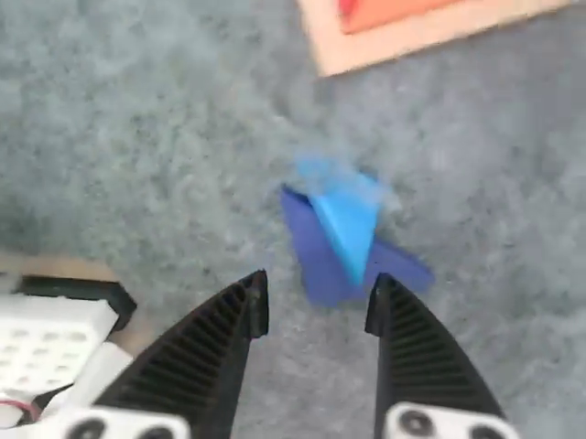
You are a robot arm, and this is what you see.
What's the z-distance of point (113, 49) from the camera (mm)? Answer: 127 mm.
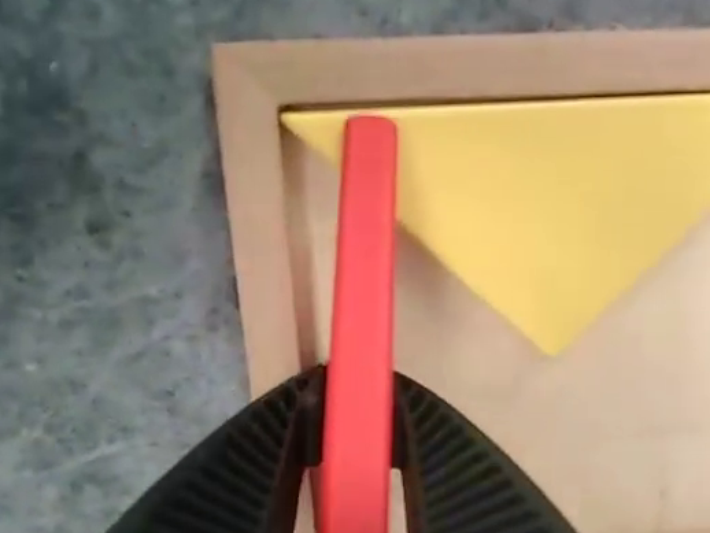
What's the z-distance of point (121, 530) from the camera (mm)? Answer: 83 mm.
